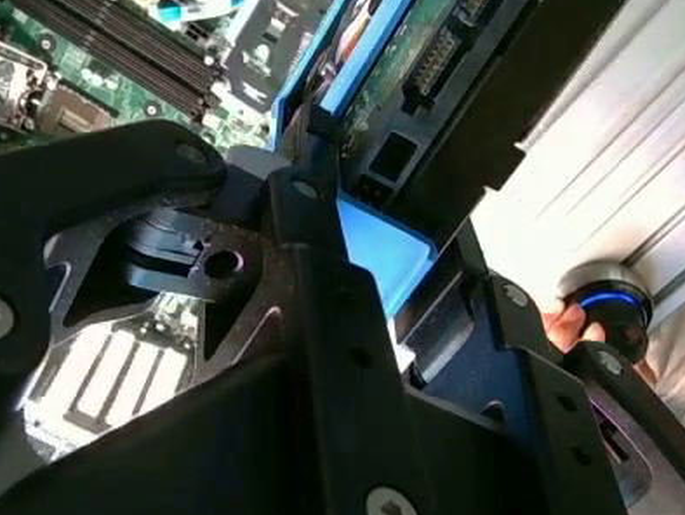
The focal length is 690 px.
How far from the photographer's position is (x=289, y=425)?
0.078 m

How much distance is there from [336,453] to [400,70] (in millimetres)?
83

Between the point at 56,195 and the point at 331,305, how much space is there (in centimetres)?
3.8

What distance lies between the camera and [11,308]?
0.230 ft

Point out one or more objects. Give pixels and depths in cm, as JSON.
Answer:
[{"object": "disk", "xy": [466, 6], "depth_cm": 11.9}]

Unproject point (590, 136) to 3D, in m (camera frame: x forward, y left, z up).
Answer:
(0.450, -0.162, 0.079)

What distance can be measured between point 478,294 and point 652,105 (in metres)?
0.367

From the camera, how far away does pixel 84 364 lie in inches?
18.86

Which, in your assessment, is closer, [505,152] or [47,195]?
[47,195]

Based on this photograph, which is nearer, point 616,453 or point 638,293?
point 616,453

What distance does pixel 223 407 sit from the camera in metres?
0.076

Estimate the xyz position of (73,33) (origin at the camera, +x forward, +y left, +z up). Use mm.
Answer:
(407, 163, 136)

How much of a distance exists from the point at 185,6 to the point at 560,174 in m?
0.267

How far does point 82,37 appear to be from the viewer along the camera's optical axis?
40.8 centimetres

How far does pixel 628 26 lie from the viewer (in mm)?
411

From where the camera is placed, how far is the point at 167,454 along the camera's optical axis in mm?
68

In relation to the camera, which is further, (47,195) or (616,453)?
(616,453)

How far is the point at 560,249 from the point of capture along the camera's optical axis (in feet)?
1.628
